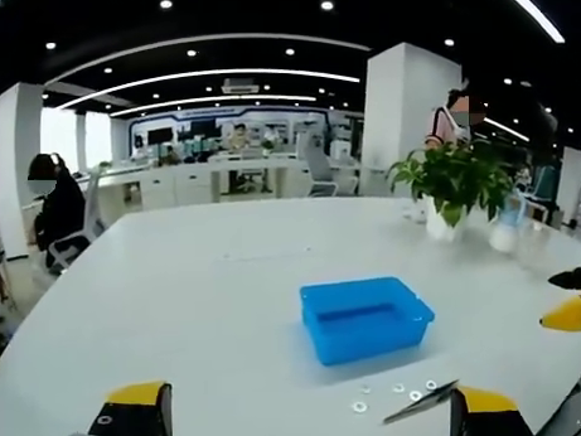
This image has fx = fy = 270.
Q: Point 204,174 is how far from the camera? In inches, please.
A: The depth is 102.7 in.
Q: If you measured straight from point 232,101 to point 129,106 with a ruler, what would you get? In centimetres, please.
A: Roughly 248.3 cm in a straight line.
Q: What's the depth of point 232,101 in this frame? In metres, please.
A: I'd estimate 5.263 m.
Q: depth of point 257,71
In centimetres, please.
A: Point 257,71 sits about 441.6 cm away.
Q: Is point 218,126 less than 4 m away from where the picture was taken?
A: no
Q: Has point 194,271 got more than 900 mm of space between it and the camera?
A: no
